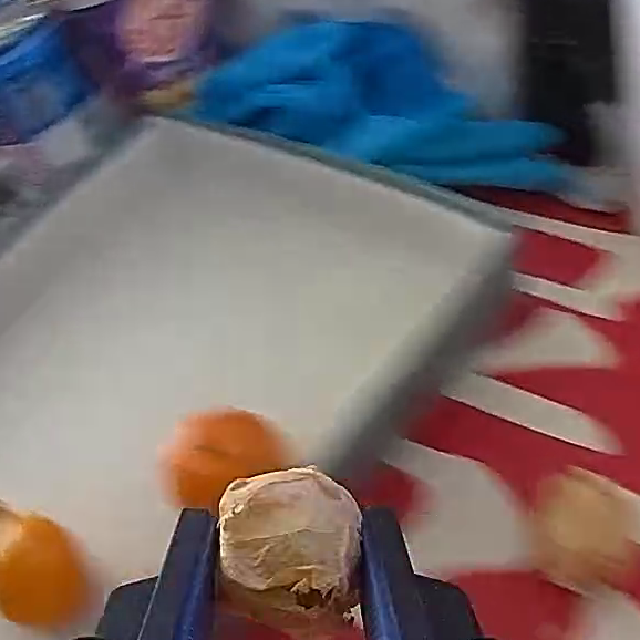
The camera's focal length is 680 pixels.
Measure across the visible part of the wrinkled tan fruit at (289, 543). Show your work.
Real size ~ 2.9 cm
Endpoints: (289, 467), (289, 637)
Apparent size = 637 - 467 = 170 px
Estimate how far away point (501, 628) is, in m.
0.165
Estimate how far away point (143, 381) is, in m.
0.257
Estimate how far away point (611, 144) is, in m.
0.212
